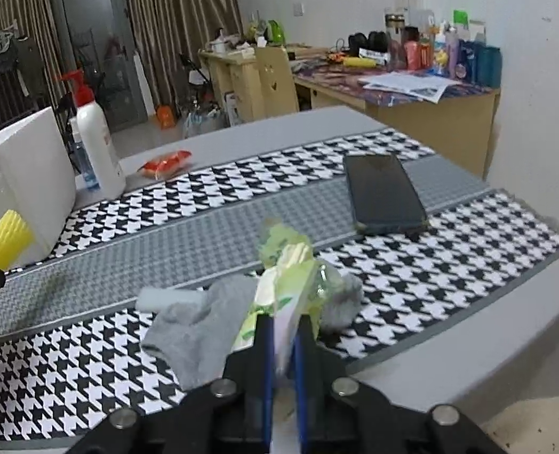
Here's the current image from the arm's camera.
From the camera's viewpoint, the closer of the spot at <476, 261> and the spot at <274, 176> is the spot at <476, 261>.
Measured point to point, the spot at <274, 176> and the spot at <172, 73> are 348 centimeters apart.
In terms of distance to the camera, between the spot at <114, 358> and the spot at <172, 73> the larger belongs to the spot at <172, 73>.
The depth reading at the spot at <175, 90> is 319 centimeters.
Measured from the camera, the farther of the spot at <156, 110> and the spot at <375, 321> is the spot at <156, 110>.
